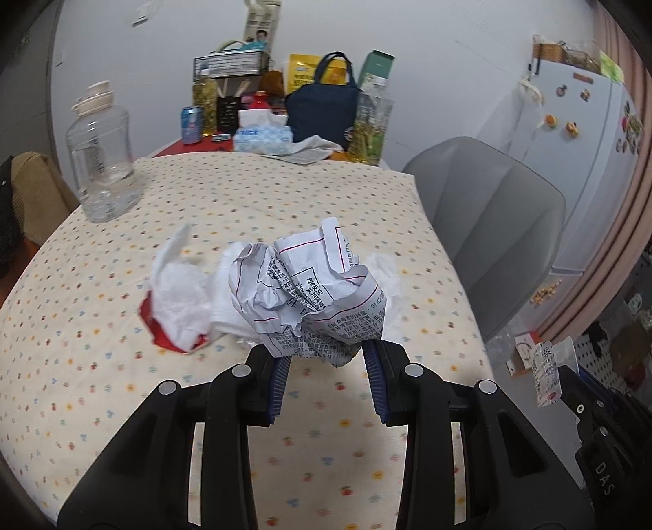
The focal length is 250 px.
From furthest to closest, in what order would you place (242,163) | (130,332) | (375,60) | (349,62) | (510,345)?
(510,345), (375,60), (349,62), (242,163), (130,332)

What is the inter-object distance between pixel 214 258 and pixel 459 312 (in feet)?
0.96

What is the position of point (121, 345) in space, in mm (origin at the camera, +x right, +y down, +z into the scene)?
(-188, 78, 164)

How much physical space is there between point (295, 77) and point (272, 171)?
1.463 ft

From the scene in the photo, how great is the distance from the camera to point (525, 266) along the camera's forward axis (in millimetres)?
406

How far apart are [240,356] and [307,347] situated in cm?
11.8

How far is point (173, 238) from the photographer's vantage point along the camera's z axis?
190mm

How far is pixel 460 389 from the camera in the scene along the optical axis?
67mm

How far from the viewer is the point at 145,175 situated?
0.42m

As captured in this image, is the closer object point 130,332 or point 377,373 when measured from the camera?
point 377,373

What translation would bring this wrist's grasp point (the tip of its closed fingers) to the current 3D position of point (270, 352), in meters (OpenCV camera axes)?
(-0.020, 0.000, -0.042)

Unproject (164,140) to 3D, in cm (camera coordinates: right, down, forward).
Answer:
(-72.2, -54.1, 85.8)

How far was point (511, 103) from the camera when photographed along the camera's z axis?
73.7 centimetres

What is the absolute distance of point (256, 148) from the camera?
0.52 metres

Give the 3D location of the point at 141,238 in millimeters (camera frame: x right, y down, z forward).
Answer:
(-251, -30, 273)

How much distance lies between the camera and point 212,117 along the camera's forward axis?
2.153 feet

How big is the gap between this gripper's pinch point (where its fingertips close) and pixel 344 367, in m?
0.09

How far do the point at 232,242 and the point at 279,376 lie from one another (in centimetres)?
24.3

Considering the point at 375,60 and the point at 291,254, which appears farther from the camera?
the point at 375,60

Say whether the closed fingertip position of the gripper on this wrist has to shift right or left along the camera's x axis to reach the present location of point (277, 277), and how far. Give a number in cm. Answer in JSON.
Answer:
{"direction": "left", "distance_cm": 1.8}

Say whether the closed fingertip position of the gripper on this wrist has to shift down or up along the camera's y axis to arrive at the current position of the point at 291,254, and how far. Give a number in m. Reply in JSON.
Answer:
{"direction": "up", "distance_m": 0.037}

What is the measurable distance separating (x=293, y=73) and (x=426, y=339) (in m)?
0.82

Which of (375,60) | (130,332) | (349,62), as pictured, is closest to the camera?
(130,332)

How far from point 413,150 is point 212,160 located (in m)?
0.84

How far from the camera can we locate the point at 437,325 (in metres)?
0.24

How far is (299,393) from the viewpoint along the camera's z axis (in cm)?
17.4

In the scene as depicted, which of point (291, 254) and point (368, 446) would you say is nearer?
point (291, 254)
